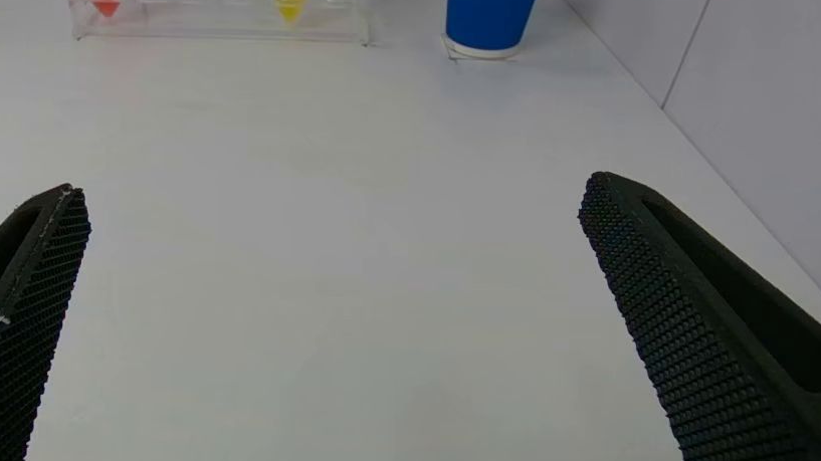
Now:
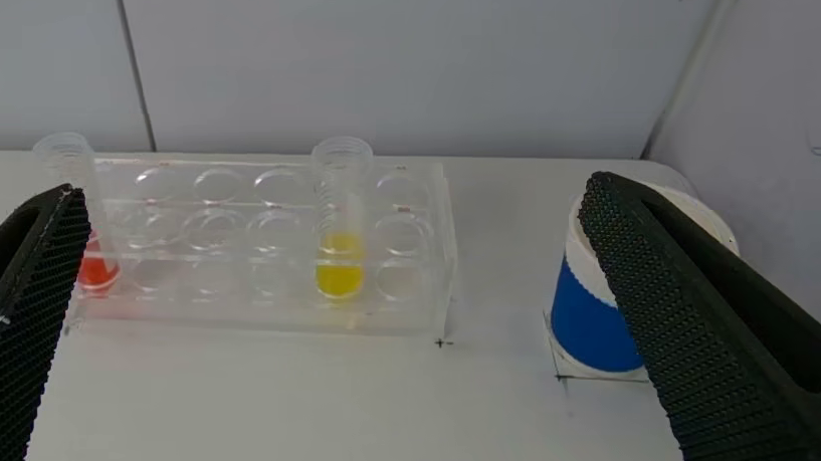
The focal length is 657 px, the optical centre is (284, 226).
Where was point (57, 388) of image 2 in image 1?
[73, 61]
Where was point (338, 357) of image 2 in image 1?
[289, 49]
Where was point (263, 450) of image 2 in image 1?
[234, 84]
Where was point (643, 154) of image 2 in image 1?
out of view
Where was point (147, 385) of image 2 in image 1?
[143, 59]
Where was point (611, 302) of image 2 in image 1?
out of view
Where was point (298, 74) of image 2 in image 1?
out of view
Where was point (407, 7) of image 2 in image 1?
out of view
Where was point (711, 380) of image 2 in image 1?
on the gripper
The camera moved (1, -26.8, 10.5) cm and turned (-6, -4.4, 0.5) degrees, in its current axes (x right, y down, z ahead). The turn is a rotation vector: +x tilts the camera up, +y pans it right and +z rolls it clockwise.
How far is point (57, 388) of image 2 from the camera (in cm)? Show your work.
In image 1: (73, 61)
Lens distortion: small
Corrected for the turn = (73, 61) rotated by (6, 4.4, -0.5) degrees = (120, -8)
Shift in y = -8 − 388 = -396 px
Pixels from centre = -8 − 226 = -234 px
Depth = (focal length × move down − pixels from centre × move ahead) ÷ shift = (657 × (-26.8) − (-234) × 10.5) ÷ (-396) = (-17607.6 − (-2457)) ÷ (-396) = -15150.6 ÷ (-396) = 38.3 cm
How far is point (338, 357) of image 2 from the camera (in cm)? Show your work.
In image 1: (289, 49)
Lens distortion: small
Corrected for the turn = (289, 49) rotated by (6, 4.4, -0.5) degrees = (339, -28)
Shift in y = -28 − 357 = -385 px
Pixels from centre = -28 − 226 = -254 px
Depth = (focal length × move down − pixels from centre × move ahead) ÷ shift = (657 × (-26.8) − (-254) × 10.5) ÷ (-385) = (-17607.6 − (-2667)) ÷ (-385) = -14940.6 ÷ (-385) = 38.8 cm
